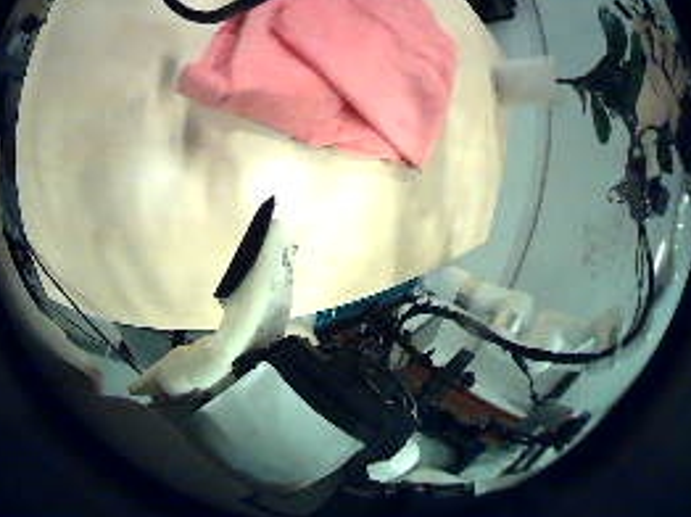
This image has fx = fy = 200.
farther target (pixel (441, 217), pixel (404, 214)) ... Pixel (441, 217)
Distance (pixel (254, 175), pixel (212, 246)) ... 9.7 centimetres
sensor-to-pixel (333, 254) distance ... 31.1 centimetres
camera depth of pixel (212, 246) ... 20.9 centimetres
depth reading for pixel (304, 138) ... 16.7 centimetres
viewer distance to pixel (254, 175) ... 18.9 centimetres
